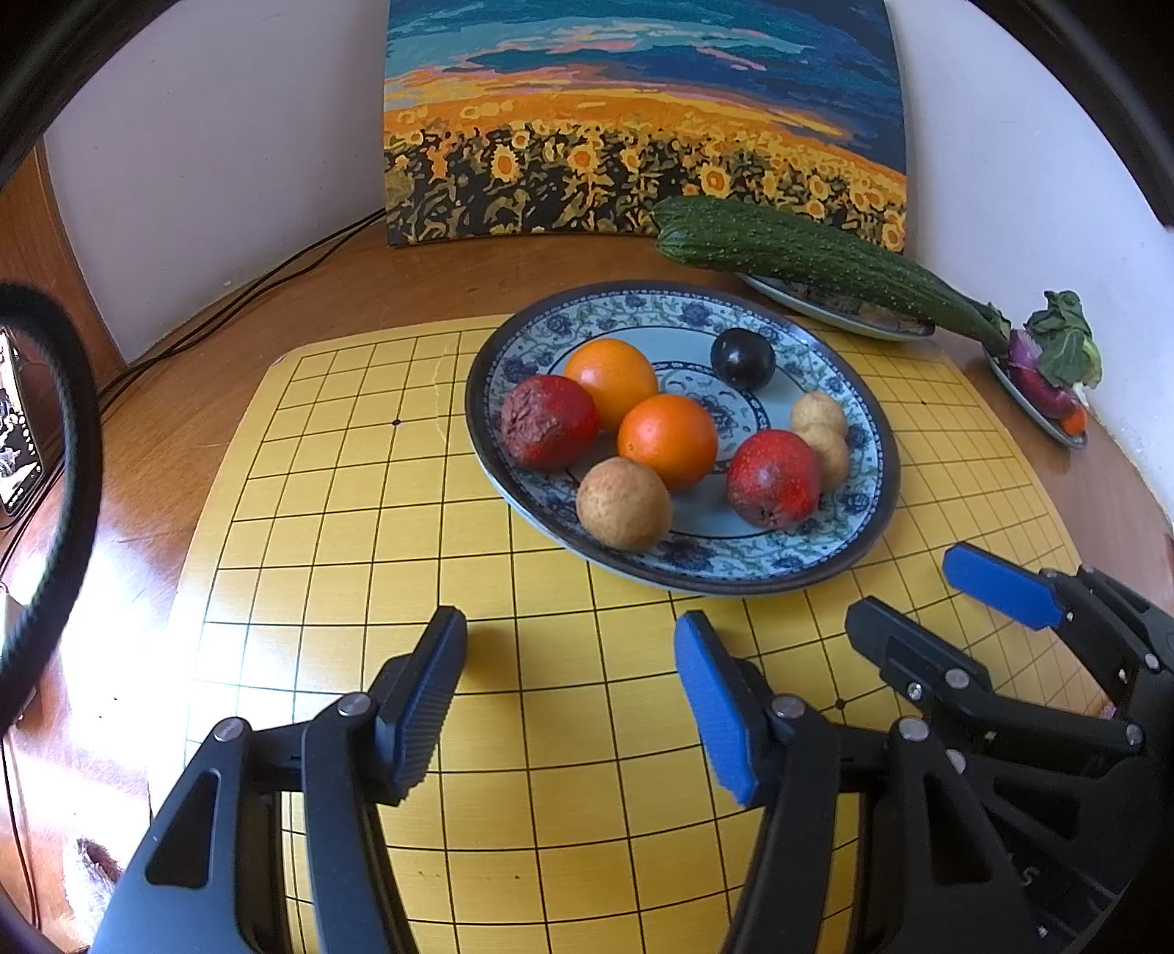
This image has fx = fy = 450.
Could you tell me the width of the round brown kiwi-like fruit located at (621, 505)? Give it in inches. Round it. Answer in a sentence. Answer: It measures about 1 inch.
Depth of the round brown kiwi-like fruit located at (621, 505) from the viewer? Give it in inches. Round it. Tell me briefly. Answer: 5 inches.
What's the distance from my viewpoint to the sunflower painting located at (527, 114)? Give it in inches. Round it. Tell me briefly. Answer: Approximately 10 inches.
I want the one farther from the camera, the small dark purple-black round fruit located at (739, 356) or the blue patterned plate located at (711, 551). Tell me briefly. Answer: Farther: the small dark purple-black round fruit
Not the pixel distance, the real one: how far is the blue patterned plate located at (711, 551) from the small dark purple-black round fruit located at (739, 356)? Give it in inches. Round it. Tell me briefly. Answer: 4 inches
